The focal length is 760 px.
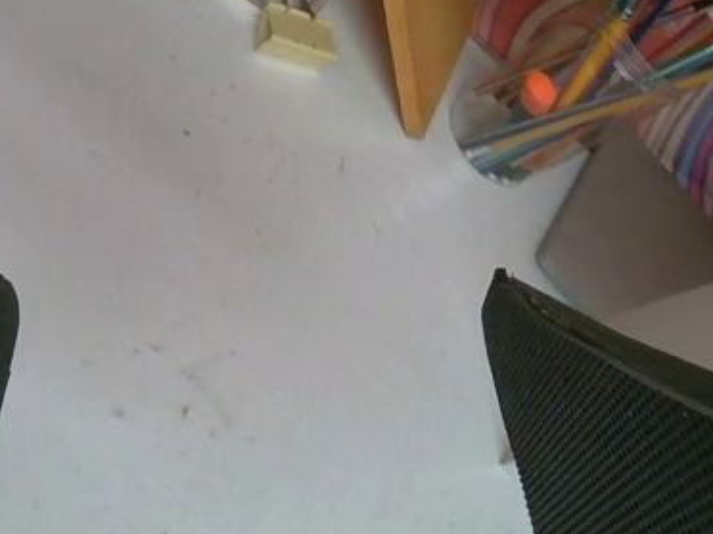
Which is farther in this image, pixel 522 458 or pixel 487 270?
pixel 487 270

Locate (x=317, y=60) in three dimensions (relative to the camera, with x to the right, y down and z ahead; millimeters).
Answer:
(-26, -139, 497)

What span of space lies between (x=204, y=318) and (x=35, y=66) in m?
0.17

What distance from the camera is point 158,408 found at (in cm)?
37.2

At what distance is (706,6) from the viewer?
1.636 feet

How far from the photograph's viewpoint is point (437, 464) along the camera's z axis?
0.46m

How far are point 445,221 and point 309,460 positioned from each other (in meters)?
0.20

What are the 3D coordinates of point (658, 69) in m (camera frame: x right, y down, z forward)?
(0.184, -0.122, 0.478)

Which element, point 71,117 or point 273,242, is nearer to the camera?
point 71,117

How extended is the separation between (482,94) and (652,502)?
1.655ft

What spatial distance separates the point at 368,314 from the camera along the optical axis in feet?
1.54

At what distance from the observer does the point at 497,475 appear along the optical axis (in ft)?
1.60

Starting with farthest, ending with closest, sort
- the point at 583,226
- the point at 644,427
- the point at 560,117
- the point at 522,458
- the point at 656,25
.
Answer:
the point at 583,226 > the point at 560,117 > the point at 656,25 > the point at 522,458 > the point at 644,427

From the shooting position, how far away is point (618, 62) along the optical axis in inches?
19.29

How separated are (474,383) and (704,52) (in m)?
0.25

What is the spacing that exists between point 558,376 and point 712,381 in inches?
0.97

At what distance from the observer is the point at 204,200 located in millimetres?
426

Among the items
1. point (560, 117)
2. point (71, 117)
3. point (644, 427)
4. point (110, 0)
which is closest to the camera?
point (644, 427)

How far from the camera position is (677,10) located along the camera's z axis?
1.606 ft

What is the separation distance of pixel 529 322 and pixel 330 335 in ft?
1.06

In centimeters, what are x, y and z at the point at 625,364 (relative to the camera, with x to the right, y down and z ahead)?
(3.4, 1.2, 10.4)

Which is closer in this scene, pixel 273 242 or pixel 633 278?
pixel 273 242

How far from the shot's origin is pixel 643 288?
629mm
